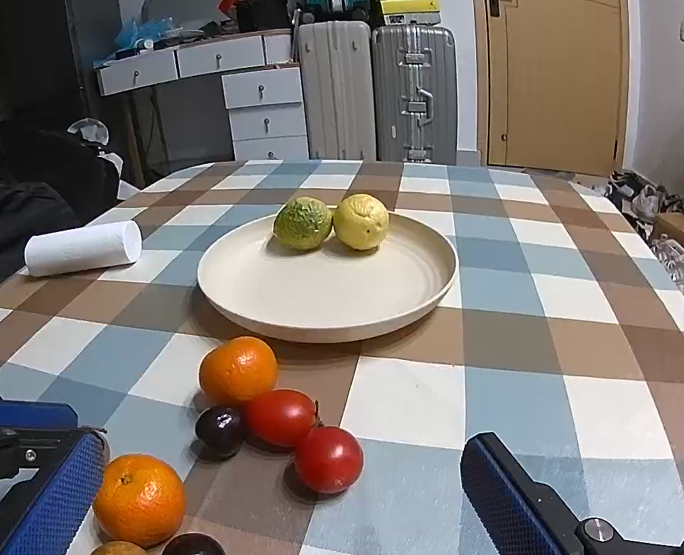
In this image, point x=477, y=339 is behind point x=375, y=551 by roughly one hundred twenty-six millimetres.
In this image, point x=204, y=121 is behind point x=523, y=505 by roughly two thousand two hundred forty millimetres.
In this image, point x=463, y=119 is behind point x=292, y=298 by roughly one thousand nine hundred ninety-seven millimetres.
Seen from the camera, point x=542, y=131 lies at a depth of two thousand three hundred eleven millimetres.
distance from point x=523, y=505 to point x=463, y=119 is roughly two thousand five hundred thirty-two millimetres
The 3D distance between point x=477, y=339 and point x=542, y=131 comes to two thousand four hundred ninety-eight millimetres.
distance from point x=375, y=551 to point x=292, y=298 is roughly two hundred three millimetres
